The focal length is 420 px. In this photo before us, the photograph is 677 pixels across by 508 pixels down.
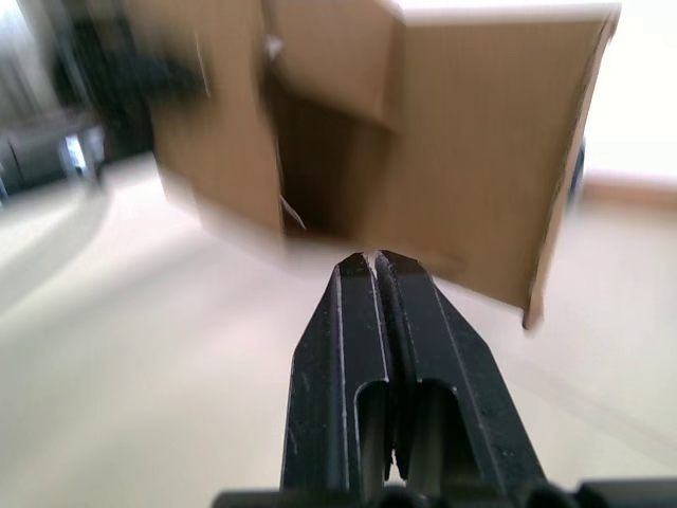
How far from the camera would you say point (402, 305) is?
0.230 feet

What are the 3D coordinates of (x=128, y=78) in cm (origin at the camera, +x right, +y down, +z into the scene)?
(-8.9, -7.4, 17.4)

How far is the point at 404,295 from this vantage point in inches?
2.84

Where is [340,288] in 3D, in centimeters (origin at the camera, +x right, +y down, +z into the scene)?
(0.0, 0.7, 7.6)

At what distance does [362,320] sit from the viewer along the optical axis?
0.069 m

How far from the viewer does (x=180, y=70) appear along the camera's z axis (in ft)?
0.552

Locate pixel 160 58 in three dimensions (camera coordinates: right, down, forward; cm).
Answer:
(-7.4, -8.0, 17.0)

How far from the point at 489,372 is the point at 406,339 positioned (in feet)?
0.043

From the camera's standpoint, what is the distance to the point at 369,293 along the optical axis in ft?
0.245

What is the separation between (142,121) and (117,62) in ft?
0.085

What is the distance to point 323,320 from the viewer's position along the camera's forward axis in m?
0.070

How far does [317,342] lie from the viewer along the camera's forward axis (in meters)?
0.067

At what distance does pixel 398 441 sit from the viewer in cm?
6.5

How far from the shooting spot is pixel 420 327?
0.218 feet
